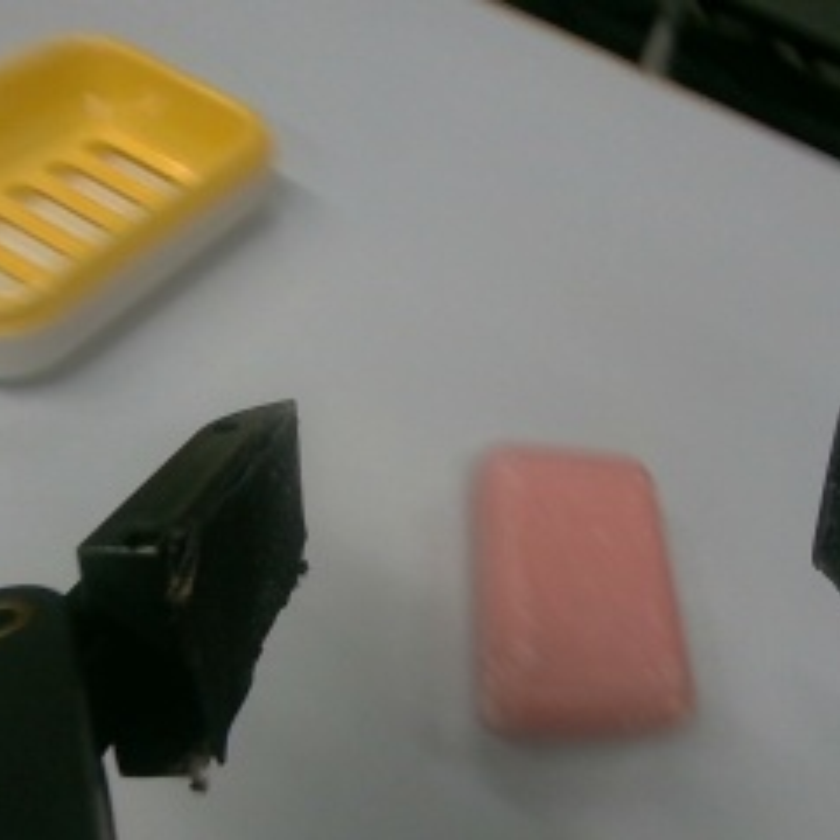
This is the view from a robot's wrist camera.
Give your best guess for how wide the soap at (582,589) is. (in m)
approximately 0.053 m
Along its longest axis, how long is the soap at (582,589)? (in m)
approximately 0.078 m
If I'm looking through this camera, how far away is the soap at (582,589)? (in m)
approximately 0.197 m
